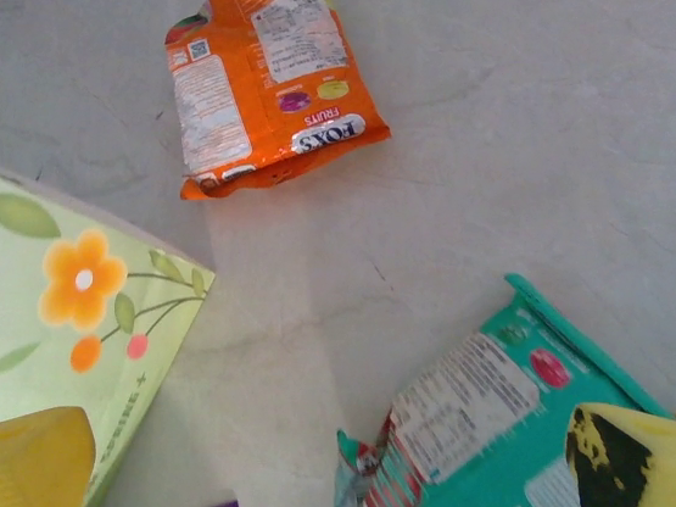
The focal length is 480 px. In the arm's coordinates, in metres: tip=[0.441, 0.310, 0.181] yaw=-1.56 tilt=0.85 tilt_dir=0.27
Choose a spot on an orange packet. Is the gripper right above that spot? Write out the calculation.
Orange packet: at (266, 72)
Spot straight below the gripper: (409, 429)
Error right in the picture: about -0.067 m
Error up in the picture: about 0.193 m
Picture right, in the arm's axes = (cos(yaw), sin(yaw)) = (cos(-1.56), sin(-1.56)) = (0.011, -1.000)
Picture up, in the arm's axes = (-sin(yaw), cos(yaw)) = (1.000, 0.011)
Move = error right * picture right + error up * picture up = -0.067 * (0.011, -1.000) + 0.193 * (1.000, 0.011) = (0.192, 0.069) m
New position = tip + move = (0.441, 0.310) + (0.192, 0.069) = (0.633, 0.379) m
Length of the move = sqrt(0.192^2 + 0.069^2) = 0.204 m
Lined up (within 0.02 m)? 0.204 >= 0.02, so no
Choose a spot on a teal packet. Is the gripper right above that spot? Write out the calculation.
Teal packet: at (473, 444)
Spot straight below the gripper: (409, 429)
Error right in the picture: about 0.026 m
Error up in the picture: about -0.006 m
Picture right, in the arm's axes = (cos(yaw), sin(yaw)) = (cos(-1.56), sin(-1.56)) = (0.011, -1.000)
Picture up, in the arm's axes = (-sin(yaw), cos(yaw)) = (1.000, 0.011)
Move = error right * picture right + error up * picture up = 0.026 * (0.011, -1.000) + (-0.006) * (1.000, 0.011) = (-0.006, -0.026) m
New position = tip + move = (0.441, 0.310) + (-0.006, -0.026) = (0.435, 0.284) m
Length of the move = sqrt((-0.006)^2 + (-0.026)^2) = 0.027 m
Lined up (within 0.02 m)? 0.027 >= 0.02, so no
